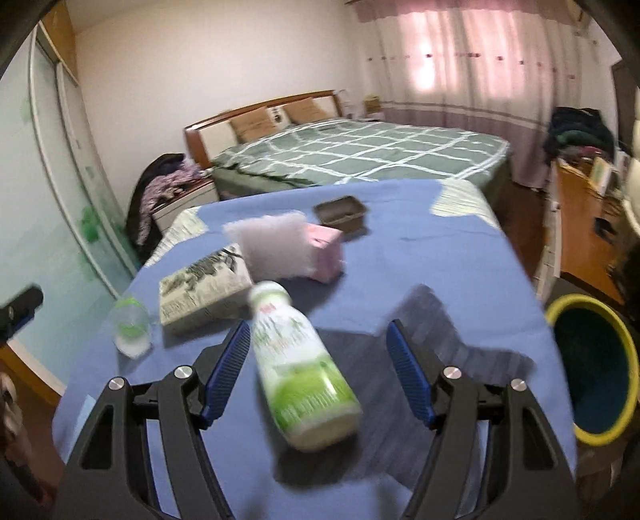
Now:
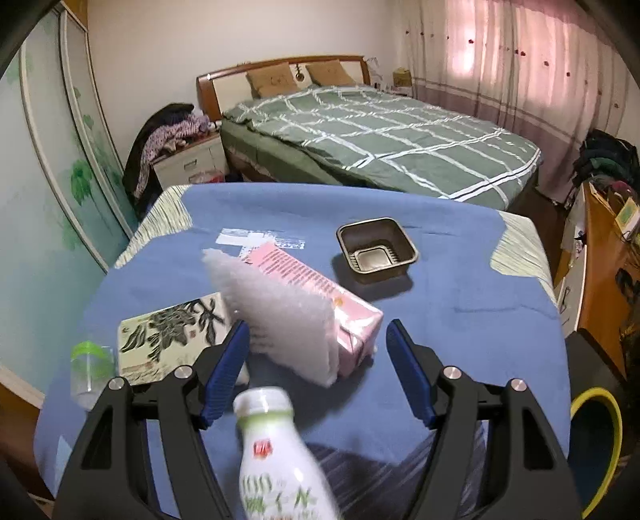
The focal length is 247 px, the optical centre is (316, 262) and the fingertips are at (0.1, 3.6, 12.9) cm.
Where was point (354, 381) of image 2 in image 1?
[332, 286]
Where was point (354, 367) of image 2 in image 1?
[329, 271]
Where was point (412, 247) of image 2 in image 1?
[364, 206]
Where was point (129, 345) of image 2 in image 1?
[168, 289]
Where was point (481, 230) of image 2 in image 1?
[423, 193]
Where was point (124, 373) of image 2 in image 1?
[165, 308]
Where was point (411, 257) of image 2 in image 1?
[363, 212]
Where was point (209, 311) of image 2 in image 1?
[231, 253]
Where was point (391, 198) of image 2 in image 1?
[351, 186]
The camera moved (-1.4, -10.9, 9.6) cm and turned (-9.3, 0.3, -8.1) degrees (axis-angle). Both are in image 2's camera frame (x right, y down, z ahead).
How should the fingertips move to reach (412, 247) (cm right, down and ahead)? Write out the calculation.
In image 1: (364, 206)
Lens distortion: small
With the camera's turn undone = (364, 206) rotated by (9.3, -0.3, 8.1) degrees = (376, 170)
Parallax in y = 170 − 247 = -77 px
Pixels from centre = 170 − 262 = -92 px
Depth = (focal length × move down − pixels from centre × move ahead) / parallax = (247 × (-10.9) − (-92) × 9.6) / (-77) = (-2692.3 − (-883.2)) / (-77) = -1809.1 / (-77) = 23.5 cm
Right of the camera ≈ 9.6 cm
Down from the camera ≈ -1.5 cm
Offset = (right, down, depth) − fingertips = (9.6, -1.5, 23.5) − (0.1, 3.6, 12.9) = (9.5, -5.1, 10.6) cm
Between the fingers? no
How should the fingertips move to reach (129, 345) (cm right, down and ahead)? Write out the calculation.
In image 1: (168, 289)
Lens distortion: too large to triangulate
Depth by eye ≈ 16.8 cm
Right of the camera ≈ -17.3 cm
Down from the camera ≈ 7.7 cm
Offset = (right, down, depth) − fingertips = (-17.3, 7.7, 16.8) − (0.1, 3.6, 12.9) = (-17.4, 4.1, 3.9) cm
Between the fingers? no
